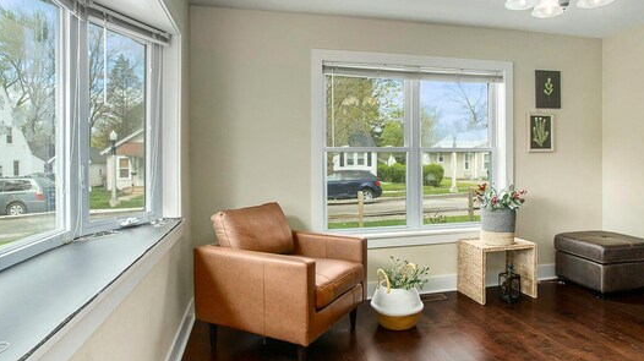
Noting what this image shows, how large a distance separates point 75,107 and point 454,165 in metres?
3.00

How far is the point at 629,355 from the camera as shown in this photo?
2269 millimetres

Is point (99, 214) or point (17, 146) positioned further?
point (99, 214)

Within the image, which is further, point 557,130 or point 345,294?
point 557,130

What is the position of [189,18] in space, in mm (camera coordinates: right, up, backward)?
(-1025, 1257, -3113)

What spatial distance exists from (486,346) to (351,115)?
2.05 meters

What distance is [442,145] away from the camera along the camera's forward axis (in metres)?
3.63

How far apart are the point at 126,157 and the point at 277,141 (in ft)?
3.95

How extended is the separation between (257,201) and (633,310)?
309cm

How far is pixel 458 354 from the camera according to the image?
2.37 metres

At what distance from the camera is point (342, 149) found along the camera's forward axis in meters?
3.41

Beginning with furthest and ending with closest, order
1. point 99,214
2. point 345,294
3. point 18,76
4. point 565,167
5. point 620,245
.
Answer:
point 565,167 > point 620,245 > point 345,294 > point 99,214 > point 18,76

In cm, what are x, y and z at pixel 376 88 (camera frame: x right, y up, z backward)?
(49, 82, -347)

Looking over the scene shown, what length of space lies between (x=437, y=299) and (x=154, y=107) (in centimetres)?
264

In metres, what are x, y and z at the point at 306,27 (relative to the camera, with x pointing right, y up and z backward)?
(-0.12, 1.28, -3.28)

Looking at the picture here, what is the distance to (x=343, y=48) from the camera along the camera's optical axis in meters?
3.33

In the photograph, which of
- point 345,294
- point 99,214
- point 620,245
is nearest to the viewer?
point 99,214

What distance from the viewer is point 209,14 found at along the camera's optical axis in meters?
3.15

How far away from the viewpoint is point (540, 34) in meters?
3.66

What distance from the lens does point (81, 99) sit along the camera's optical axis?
191cm

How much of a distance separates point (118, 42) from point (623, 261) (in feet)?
13.4

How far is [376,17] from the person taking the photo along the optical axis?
3.33 metres

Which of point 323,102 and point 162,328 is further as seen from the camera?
point 323,102
